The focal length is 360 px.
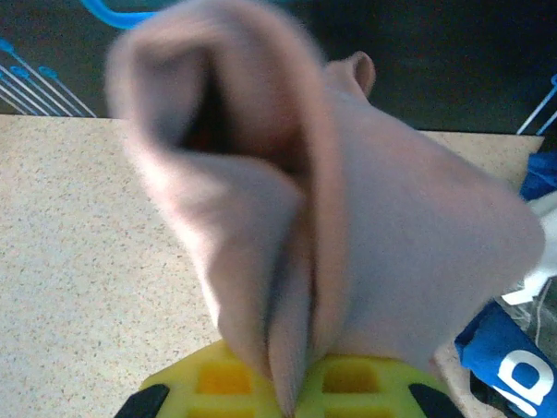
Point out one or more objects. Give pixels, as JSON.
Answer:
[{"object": "pink cloth", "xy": [355, 217]}]

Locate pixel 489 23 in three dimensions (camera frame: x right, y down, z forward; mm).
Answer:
(151, -133, 255)

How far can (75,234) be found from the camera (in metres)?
0.420

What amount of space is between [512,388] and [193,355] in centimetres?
24.1

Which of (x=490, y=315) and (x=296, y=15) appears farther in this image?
(x=296, y=15)

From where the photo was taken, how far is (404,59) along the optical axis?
0.983 ft

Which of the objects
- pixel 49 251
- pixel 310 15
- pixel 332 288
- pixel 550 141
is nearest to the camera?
pixel 332 288

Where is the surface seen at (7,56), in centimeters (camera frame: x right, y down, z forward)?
(-28.3, -16.0, 37.8)

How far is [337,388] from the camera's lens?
0.234 feet

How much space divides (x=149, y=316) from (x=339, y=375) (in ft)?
1.137

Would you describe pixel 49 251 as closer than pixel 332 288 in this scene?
No

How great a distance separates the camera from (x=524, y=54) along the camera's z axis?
0.901ft

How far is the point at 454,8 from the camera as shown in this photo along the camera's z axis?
0.814 feet

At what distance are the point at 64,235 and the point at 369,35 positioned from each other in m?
0.390

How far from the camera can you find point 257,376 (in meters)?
0.067

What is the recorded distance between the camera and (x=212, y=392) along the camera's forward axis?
71mm

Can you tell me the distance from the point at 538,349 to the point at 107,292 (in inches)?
15.18

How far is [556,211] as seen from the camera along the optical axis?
23.0cm
